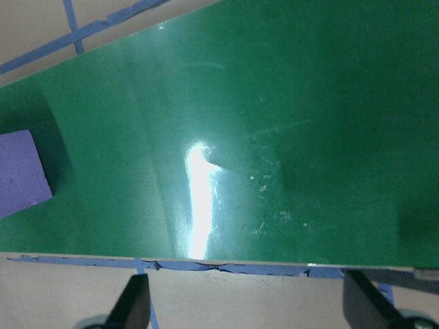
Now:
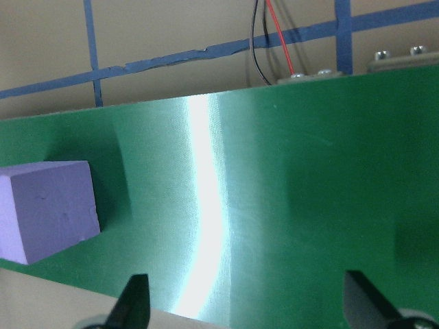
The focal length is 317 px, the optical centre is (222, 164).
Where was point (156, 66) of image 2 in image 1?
[140, 12]
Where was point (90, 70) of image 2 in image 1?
[70, 31]
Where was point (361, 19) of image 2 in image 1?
out of view
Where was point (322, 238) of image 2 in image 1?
[346, 140]
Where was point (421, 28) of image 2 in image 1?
out of view
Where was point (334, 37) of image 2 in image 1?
out of view
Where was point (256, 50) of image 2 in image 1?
out of view
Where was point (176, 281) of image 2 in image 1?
[195, 223]
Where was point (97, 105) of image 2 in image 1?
hidden
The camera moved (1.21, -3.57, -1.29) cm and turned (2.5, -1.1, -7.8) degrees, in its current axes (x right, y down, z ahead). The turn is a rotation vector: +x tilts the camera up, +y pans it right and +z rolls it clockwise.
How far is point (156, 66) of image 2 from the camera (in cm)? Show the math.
Match in image 1: (140, 12)
Lens distortion: small
Corrected for the turn = (140, 12) rotated by (-2.5, 1.1, 7.8) degrees = (168, 20)
Disparity in y = 20 - 66 = -46 px
Pixels from centre = 20 - 164 = -144 px
Depth = (focal length · move down - pixels from centre · move ahead) / disparity = (317 · (-3.57) - (-144) · (-1.29)) / (-46) = (-1131.69 - 185.76) / (-46) = -1317.45 / (-46) = 28.6 cm
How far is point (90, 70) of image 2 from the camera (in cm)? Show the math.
Match in image 1: (70, 31)
Lens distortion: small
Corrected for the turn = (70, 31) rotated by (-2.5, 1.1, 7.8) degrees = (98, 30)
Disparity in y = 30 - 70 = -40 px
Pixels from centre = 30 - 164 = -134 px
Depth = (focal length · move down - pixels from centre · move ahead) / disparity = (317 · (-3.57) - (-134) · (-1.29)) / (-40) = (-1131.69 - 172.86) / (-40) = -1304.55 / (-40) = 32.6 cm
